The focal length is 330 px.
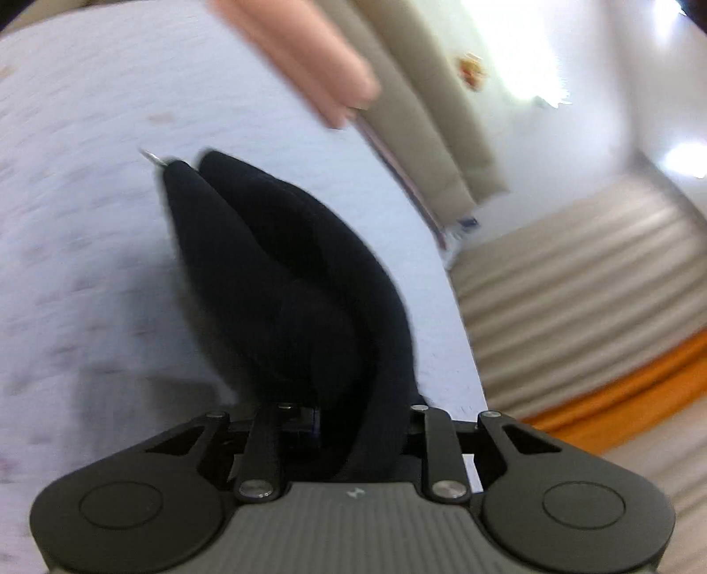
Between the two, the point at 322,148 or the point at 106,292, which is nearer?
the point at 106,292

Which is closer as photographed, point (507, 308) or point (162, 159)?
point (162, 159)

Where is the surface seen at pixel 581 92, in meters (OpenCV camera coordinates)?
(1.513, -1.468, 1.423)

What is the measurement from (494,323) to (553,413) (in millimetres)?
728

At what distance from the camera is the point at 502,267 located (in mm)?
2226

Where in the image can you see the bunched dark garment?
(283,273)

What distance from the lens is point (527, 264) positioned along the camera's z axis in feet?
6.901

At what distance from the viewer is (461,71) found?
1.377 metres

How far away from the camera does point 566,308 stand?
177.9cm

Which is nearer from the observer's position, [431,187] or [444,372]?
[444,372]

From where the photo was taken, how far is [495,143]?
1821mm

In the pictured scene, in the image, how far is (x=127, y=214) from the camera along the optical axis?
23.1 centimetres

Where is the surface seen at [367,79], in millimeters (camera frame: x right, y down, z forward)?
(47, -785, 905)

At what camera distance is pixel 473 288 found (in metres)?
2.308

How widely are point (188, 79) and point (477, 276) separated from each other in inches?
90.33

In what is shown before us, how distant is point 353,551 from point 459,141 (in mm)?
1985

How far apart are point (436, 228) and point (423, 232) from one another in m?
0.418

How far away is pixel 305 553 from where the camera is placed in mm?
44
